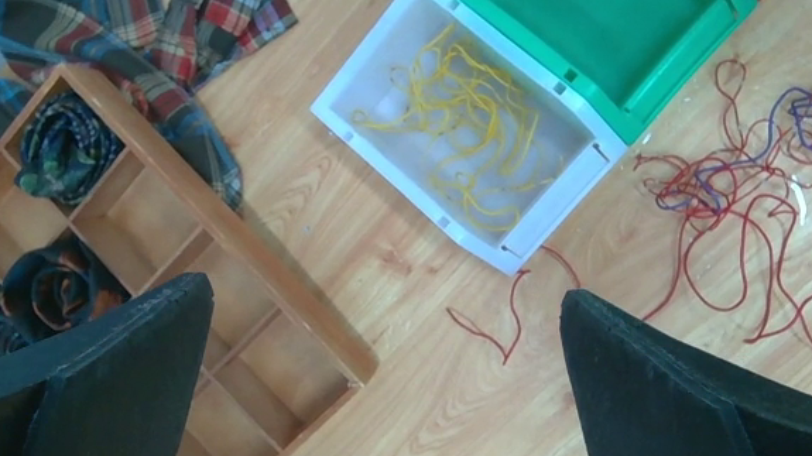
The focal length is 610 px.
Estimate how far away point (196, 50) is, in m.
0.525
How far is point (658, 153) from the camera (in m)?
0.437
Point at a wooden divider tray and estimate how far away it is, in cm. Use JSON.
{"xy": [290, 360], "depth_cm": 50.8}
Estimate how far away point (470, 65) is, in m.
0.456
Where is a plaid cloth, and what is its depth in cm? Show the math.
Position in the image: (69, 151)
Endpoints: (30, 193), (93, 113)
Span in the image = sqrt((93 - 30)**2 + (193 - 113)**2) = 102 px
Physical span ~ 7.7 cm
Depth = focal length * physical span / span in the image = 610 * 7.7 / 102 = 46.0 cm
